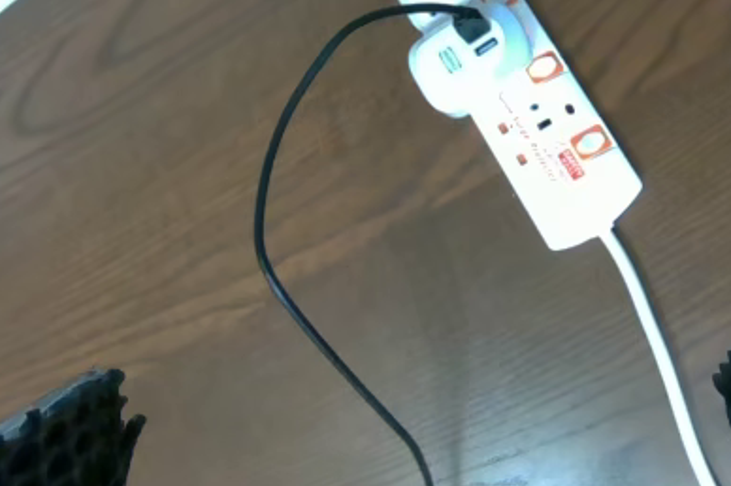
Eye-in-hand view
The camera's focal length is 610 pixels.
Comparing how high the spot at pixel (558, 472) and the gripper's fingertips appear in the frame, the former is lower.
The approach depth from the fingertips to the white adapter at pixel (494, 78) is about 27 centimetres.
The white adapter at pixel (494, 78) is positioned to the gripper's right.
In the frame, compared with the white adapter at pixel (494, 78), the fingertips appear lower.
